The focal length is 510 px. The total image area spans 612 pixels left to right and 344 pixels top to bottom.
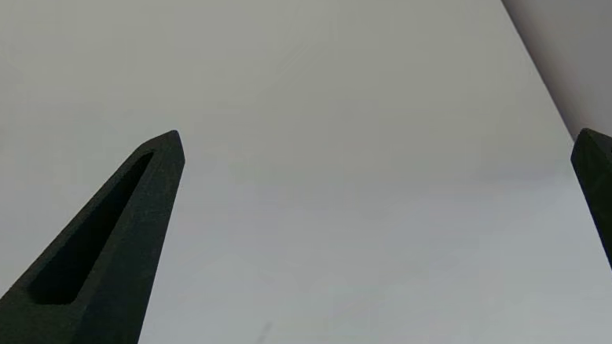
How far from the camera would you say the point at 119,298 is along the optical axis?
8.9cm

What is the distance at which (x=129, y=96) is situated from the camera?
1.672ft

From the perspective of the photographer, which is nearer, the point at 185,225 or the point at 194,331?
the point at 194,331

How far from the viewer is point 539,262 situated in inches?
15.57

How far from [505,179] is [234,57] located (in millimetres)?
310

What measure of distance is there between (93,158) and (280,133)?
0.549ft

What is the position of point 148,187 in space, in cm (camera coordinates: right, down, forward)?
(-3.2, 0.3, 10.4)

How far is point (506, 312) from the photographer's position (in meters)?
0.366

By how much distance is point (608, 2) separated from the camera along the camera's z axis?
1.570 feet

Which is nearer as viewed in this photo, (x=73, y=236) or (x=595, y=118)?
(x=73, y=236)

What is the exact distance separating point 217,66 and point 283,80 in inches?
2.91

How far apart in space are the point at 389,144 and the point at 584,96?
22.5cm

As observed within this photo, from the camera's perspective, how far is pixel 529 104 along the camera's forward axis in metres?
0.528

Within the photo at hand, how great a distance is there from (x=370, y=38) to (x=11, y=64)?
38.9 centimetres

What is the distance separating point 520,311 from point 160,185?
334 mm

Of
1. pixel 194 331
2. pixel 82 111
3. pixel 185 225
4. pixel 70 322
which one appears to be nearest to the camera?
pixel 70 322

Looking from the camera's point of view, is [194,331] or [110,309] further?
[194,331]

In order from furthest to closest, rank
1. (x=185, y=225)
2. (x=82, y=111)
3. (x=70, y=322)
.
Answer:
(x=82, y=111) → (x=185, y=225) → (x=70, y=322)

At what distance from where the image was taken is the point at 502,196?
0.439 metres

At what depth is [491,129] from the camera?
1.636 feet

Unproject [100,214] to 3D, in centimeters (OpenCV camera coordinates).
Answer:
(-3.9, 0.8, 9.8)

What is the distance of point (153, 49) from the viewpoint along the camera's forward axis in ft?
1.844

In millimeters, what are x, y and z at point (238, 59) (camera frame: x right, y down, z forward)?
(-73, -123, 558)
